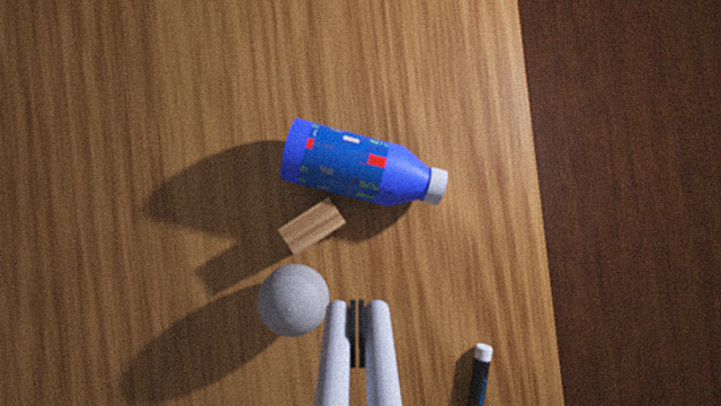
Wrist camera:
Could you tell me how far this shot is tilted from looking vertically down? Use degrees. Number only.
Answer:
4
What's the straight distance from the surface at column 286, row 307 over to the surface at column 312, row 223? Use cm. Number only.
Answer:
6.7
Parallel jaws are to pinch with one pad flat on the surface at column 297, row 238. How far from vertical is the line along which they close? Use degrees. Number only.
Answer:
0
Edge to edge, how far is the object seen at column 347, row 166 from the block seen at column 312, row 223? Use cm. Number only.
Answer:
0.5
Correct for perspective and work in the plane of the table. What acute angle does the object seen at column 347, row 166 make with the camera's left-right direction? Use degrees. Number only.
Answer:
14
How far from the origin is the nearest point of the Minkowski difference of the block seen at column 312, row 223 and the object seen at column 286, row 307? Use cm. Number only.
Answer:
0.7
